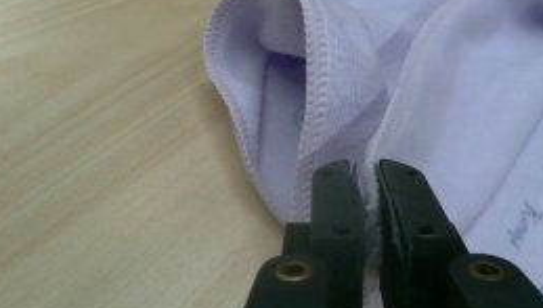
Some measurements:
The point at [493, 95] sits 20.4 cm from the camera.
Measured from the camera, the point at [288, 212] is 15.8 cm away.
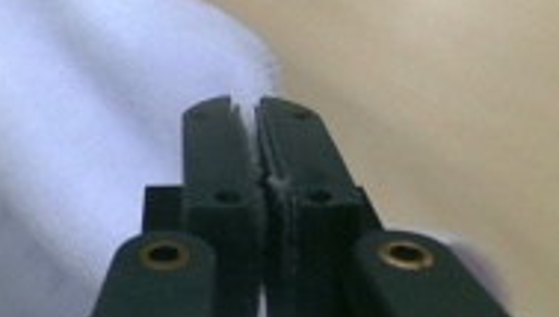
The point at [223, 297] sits 8.0 cm from the camera.
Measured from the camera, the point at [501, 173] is 28.9 cm away.
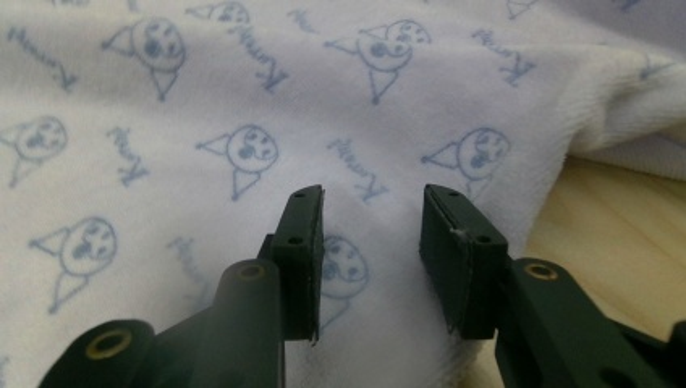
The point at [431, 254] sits 8.9 cm from the camera.
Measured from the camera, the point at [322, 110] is 13.5 cm away.
